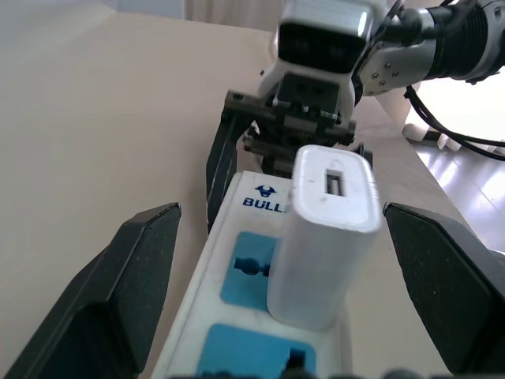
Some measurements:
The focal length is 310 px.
Roughly how long would you say the white charger is? Roughly is fine.
Answer:
7 cm
Tell me if the white charger is wider than 5 cm. (yes/no)
Answer:
no
What is the distance between the camera and the white charger? Roughly is fine.
Answer:
9 cm
